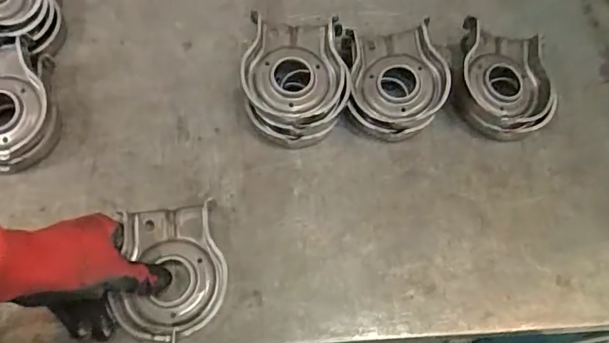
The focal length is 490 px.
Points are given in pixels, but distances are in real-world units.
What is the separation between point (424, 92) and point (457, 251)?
173 millimetres

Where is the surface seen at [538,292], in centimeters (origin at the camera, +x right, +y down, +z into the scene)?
(22.7, 11.7, 47.6)

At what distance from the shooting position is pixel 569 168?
0.539m

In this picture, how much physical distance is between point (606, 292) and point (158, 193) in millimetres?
454

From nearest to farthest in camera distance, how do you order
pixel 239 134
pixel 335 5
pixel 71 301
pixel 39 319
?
pixel 71 301
pixel 39 319
pixel 239 134
pixel 335 5

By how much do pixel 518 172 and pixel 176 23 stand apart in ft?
1.408

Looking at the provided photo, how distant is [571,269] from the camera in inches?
19.27

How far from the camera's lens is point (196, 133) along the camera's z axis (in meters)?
0.530

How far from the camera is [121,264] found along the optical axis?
40.8 cm

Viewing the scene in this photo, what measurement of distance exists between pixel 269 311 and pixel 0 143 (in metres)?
0.313

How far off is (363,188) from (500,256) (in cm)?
15.3

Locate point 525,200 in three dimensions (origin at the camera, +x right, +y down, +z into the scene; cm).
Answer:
(23.4, 3.1, 51.9)

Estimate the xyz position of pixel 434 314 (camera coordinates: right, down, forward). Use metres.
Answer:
(0.122, 0.134, 0.461)

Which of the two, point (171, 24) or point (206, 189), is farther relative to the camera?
point (171, 24)

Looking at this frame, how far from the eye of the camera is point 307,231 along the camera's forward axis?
489 millimetres

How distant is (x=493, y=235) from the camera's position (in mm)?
501

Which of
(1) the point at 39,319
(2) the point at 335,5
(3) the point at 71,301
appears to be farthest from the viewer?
(2) the point at 335,5

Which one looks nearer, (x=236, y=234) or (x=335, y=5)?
(x=236, y=234)

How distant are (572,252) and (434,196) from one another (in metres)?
0.147

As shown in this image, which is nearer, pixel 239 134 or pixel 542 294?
pixel 542 294

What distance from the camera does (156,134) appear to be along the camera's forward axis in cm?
52.7

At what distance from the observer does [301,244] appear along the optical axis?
48.2cm

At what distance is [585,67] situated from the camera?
1.920ft
